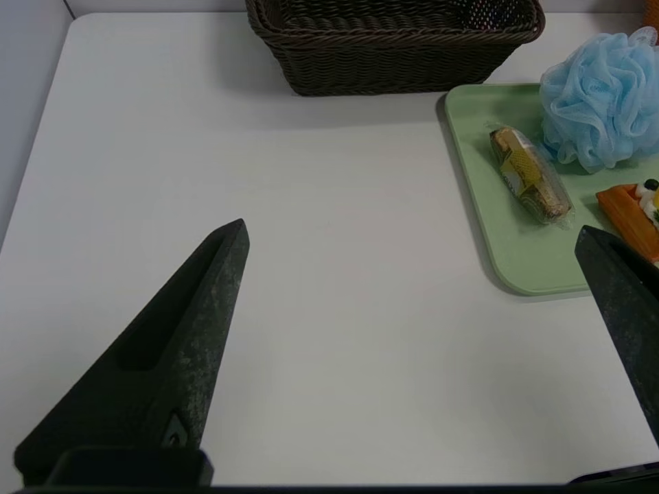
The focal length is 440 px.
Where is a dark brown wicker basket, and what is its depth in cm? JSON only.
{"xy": [386, 62], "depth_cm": 45.6}
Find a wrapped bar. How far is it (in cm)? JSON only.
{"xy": [530, 174], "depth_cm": 42.8}
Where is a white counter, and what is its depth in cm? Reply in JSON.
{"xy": [379, 370], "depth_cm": 35.4}
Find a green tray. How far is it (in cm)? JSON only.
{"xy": [544, 277], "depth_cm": 40.8}
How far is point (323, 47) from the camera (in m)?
0.41
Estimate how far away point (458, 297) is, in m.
0.39
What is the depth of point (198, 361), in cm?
8.8
